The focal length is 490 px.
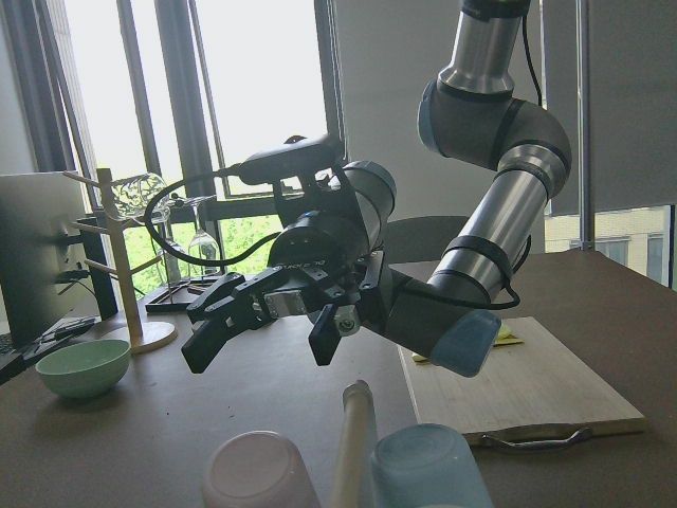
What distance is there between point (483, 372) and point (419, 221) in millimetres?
1240

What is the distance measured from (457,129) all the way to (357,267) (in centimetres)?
33.2

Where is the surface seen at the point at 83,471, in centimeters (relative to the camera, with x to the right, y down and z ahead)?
(-29.0, 24.3, 55.6)

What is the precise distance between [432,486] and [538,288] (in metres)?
0.854

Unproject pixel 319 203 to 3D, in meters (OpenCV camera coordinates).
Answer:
(-0.016, -0.046, 0.423)

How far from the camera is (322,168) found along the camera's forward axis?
403mm

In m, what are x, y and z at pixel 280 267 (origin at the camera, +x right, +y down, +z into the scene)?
(-0.047, 0.008, 0.400)

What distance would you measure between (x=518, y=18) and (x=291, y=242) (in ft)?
1.362

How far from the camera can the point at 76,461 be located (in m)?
0.576

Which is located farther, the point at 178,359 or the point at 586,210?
the point at 586,210

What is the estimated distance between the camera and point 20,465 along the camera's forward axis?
1.907 feet

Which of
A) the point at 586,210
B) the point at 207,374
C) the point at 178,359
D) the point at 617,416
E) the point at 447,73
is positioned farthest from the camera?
the point at 586,210

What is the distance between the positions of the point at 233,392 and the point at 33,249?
56.9 cm

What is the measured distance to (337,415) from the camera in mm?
619

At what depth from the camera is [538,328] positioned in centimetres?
79.4

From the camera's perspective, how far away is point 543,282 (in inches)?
41.98

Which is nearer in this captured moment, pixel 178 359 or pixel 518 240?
pixel 518 240

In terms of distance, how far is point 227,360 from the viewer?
0.823 meters

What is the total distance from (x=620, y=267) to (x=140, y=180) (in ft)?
3.387

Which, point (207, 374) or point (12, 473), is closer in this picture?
point (12, 473)

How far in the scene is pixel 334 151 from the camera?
39.8 centimetres

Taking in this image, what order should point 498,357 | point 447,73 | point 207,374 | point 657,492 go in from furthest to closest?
point 207,374 → point 498,357 → point 447,73 → point 657,492

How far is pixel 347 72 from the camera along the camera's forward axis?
2206mm
